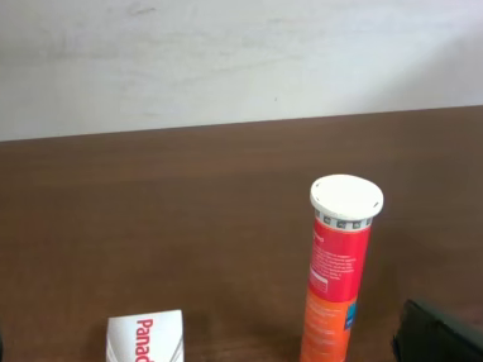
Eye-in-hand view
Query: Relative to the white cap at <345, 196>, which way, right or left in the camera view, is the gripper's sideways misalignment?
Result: left
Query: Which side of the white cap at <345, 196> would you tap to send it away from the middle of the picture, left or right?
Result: left
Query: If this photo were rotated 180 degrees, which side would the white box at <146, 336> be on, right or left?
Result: right
